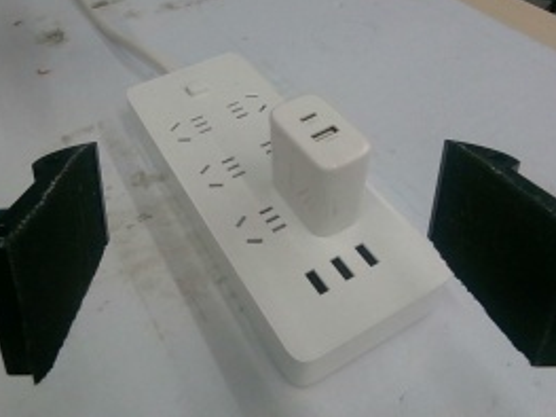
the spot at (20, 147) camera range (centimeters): 30.6
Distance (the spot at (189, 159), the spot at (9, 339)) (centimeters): 19.2
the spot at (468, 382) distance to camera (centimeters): 21.4
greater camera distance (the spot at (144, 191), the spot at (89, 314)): spot at (144, 191)
